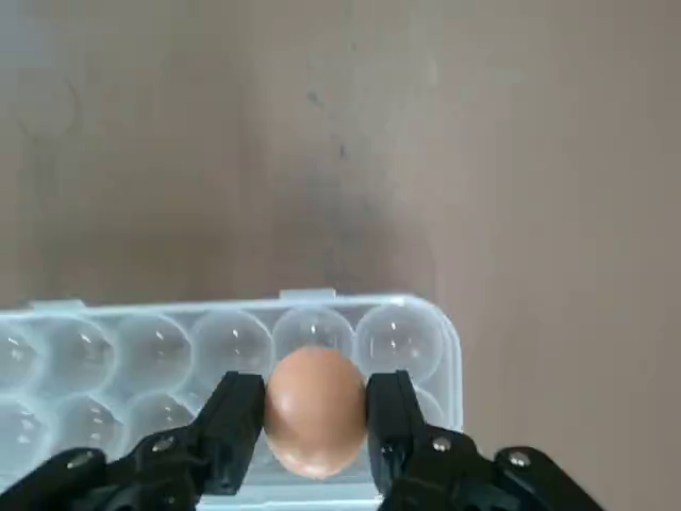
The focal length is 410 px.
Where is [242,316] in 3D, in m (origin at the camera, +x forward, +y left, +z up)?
(0.233, 0.058, -0.032)

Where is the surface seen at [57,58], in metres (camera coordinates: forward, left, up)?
(0.254, 0.178, 0.126)

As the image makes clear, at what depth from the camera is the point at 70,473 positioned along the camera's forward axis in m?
0.084

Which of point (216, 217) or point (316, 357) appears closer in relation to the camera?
point (316, 357)

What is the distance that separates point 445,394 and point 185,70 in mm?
246

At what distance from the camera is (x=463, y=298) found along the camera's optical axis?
0.254 m

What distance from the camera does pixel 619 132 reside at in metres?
0.241

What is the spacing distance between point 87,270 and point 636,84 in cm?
35.5

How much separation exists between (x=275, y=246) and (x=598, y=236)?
0.197 metres

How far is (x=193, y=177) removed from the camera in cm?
25.6

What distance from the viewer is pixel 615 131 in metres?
0.241

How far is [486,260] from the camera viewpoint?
0.251m

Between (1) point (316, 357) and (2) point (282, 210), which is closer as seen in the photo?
(1) point (316, 357)

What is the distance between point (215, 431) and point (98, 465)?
25mm

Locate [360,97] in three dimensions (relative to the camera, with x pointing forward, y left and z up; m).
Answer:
(0.247, -0.010, 0.098)

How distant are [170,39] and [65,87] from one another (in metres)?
0.074

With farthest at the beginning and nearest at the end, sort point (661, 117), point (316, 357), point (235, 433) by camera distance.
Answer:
point (661, 117)
point (316, 357)
point (235, 433)

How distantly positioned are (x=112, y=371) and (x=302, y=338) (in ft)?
0.383

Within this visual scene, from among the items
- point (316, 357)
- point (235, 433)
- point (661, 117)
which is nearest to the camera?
point (235, 433)

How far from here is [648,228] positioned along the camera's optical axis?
0.245 meters

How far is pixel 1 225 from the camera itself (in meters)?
0.265

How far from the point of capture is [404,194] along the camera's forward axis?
251mm
